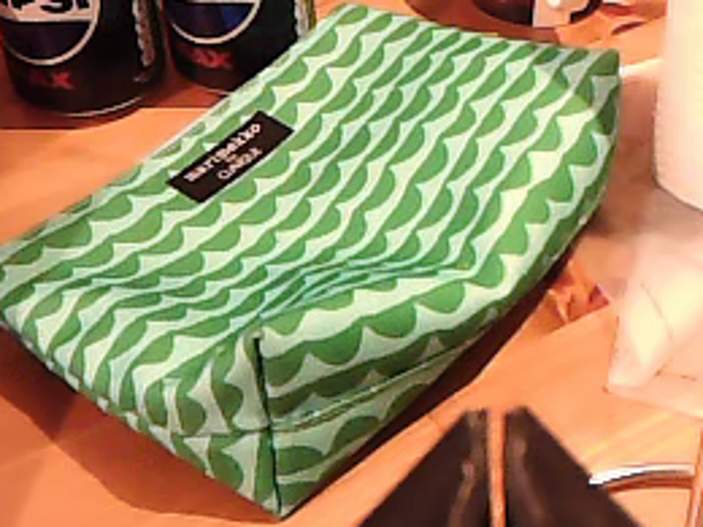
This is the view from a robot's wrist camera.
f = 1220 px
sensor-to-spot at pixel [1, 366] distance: 434 mm
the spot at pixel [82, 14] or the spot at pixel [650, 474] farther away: the spot at pixel [82, 14]
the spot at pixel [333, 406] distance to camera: 370 mm
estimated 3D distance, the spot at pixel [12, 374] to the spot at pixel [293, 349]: 126 mm
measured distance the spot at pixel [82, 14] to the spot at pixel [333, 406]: 215 mm
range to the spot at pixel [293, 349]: 355 mm
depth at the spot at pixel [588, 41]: 560 mm
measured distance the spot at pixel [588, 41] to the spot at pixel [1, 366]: 296 mm
